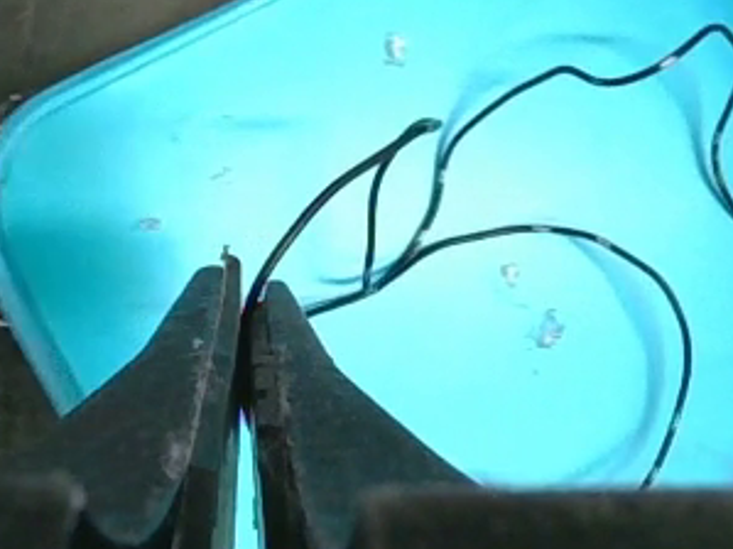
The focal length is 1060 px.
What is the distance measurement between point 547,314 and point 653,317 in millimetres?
25

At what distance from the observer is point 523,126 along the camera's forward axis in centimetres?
22.9

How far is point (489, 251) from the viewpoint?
0.23 m

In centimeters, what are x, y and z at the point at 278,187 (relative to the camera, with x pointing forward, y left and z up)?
(21.6, 1.8, 1.8)

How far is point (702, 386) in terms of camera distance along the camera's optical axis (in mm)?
246

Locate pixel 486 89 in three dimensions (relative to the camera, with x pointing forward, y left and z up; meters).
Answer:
(0.226, -0.025, 0.040)

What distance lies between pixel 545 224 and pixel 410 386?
4.5cm

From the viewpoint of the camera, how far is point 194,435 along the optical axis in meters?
0.09

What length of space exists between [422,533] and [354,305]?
189 mm

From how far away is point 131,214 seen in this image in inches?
8.19

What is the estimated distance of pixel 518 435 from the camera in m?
0.23

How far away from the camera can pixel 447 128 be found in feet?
0.74

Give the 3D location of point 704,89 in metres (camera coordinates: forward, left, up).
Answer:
(0.240, -0.074, 0.041)

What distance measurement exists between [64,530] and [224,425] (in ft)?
0.19

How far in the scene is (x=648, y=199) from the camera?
0.783 feet

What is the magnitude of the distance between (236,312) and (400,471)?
47mm

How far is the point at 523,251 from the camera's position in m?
0.23
